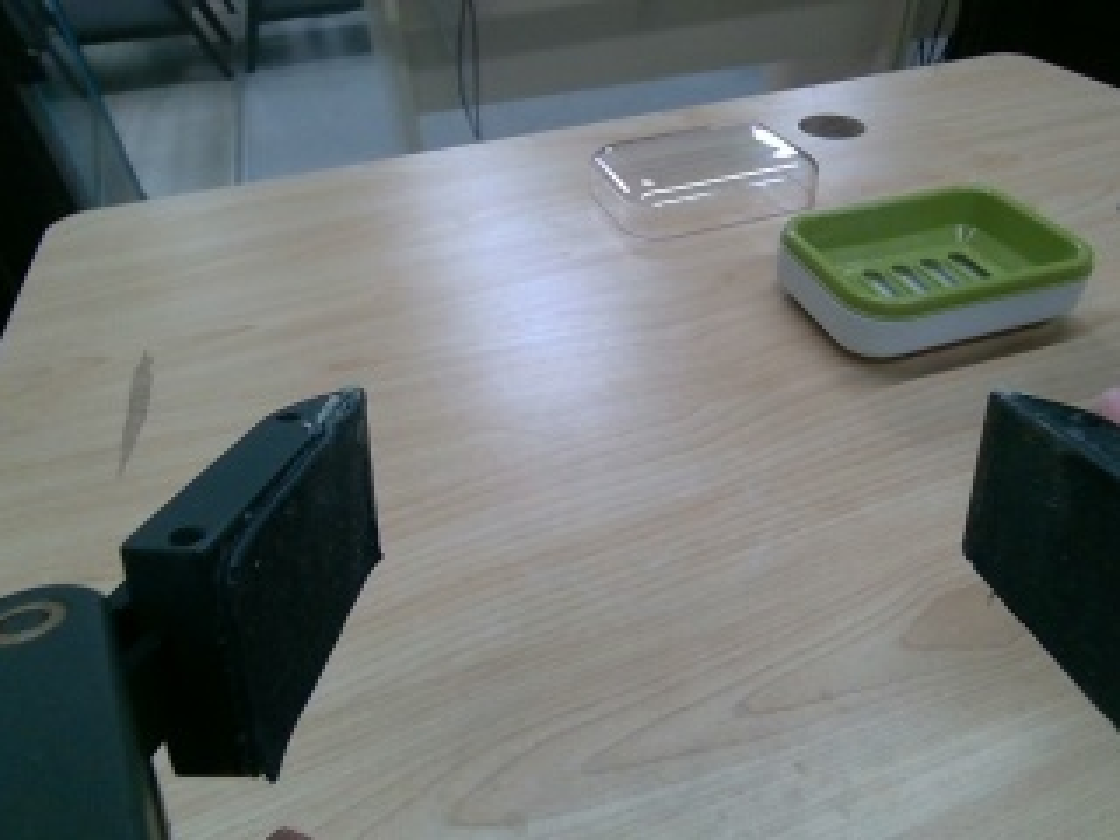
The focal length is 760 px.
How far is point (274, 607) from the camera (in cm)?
7.3
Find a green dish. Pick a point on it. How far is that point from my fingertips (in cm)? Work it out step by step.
Where the fingertips would meet: at (663, 433), depth ~ 11.2 cm
Green dish: at (904, 323), depth ~ 33.5 cm
Ahead = object depth - fingertip depth = 33.5 - 11.2 = 22.3 cm
Right of the fingertips ~ 12.7 cm
Down from the fingertips ~ -4.5 cm
Distance = sqrt(ahead**2 + right**2 + down**2) = sqrt(22.3**2 + 12.7**2 + (-4.5)**2) = 26.1 cm
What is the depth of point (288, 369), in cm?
37.3
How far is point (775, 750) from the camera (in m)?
0.22
